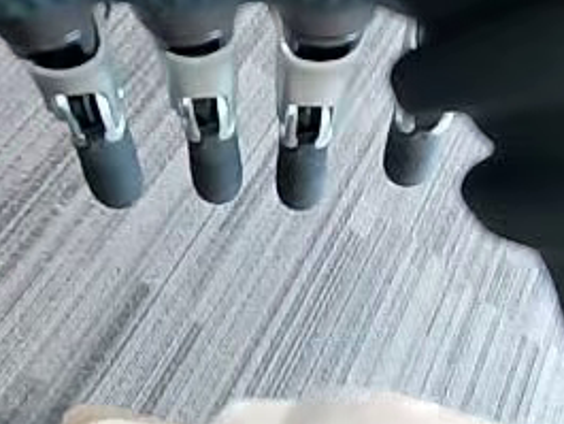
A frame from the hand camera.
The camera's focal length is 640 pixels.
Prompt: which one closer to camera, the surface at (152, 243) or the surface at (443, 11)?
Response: the surface at (443, 11)

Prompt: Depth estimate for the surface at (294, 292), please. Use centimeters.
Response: 70.6 cm

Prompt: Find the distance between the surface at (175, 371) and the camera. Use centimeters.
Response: 61.1 cm

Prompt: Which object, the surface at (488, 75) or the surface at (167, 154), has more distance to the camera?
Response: the surface at (167, 154)

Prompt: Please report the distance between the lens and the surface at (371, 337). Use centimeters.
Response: 74.3 cm

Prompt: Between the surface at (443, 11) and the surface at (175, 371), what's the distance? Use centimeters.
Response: 58.5 cm

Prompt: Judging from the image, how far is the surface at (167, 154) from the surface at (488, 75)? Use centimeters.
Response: 63.1 cm

